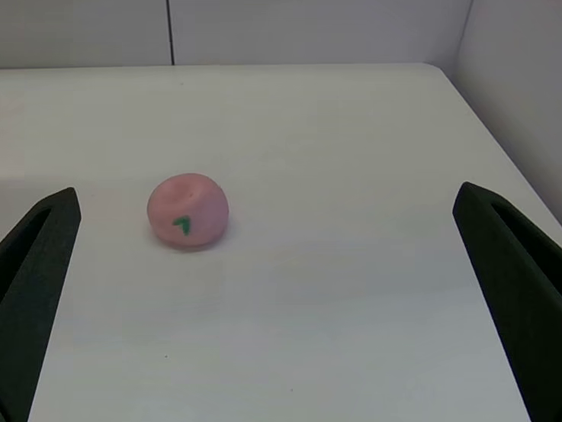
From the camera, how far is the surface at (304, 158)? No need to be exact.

Estimated at 47 cm.

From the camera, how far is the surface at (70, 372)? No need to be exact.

Estimated at 27 cm.

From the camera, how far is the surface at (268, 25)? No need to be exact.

Estimated at 63 cm.

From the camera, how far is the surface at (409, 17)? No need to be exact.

Estimated at 64 cm.

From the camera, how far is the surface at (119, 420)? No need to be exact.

Estimated at 25 cm.

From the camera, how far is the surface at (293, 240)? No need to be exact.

Estimated at 38 cm.

